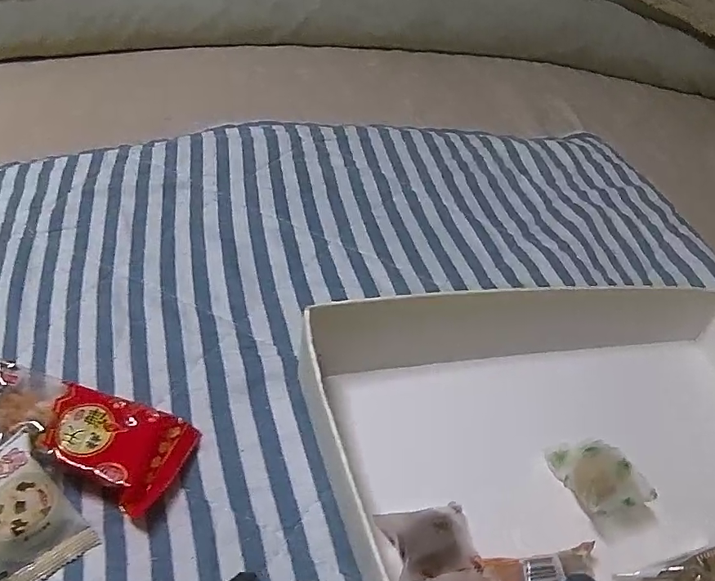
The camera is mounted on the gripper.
Q: How do the white box at x=496, y=320 and the greyish packet at x=431, y=544 compare, which is closer to the camera?
A: The greyish packet
Q: For the log: distance between the green-speckled packet at x=597, y=480 and the greyish packet at x=431, y=544?
A: 10.4 centimetres
Q: closer to camera: the red packet at x=113, y=442 or point x=514, y=116?
A: The red packet at x=113, y=442
Q: Which of the cookie packet at x=5, y=509 and the blue-striped cloth at x=128, y=239 is at the greater distance from the camera?
A: The blue-striped cloth
